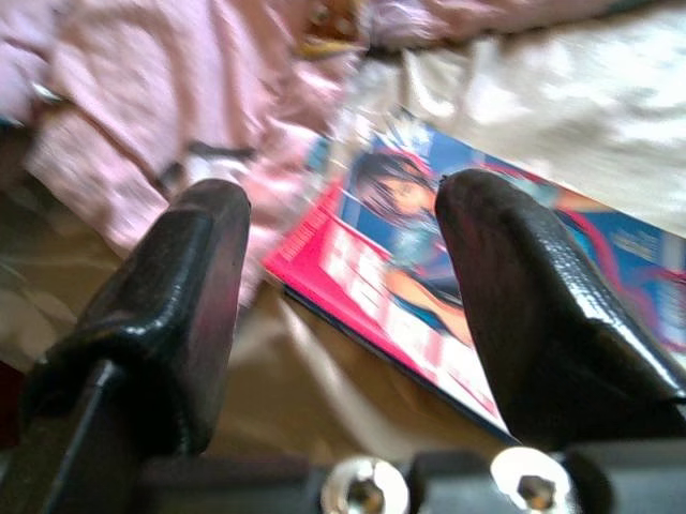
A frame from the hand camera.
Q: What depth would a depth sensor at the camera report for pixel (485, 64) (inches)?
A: About 13.5 in.
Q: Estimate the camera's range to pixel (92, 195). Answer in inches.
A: About 9.9 in.
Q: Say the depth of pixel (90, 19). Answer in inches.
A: About 11.1 in.
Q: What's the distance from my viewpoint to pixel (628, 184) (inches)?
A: About 11.0 in.
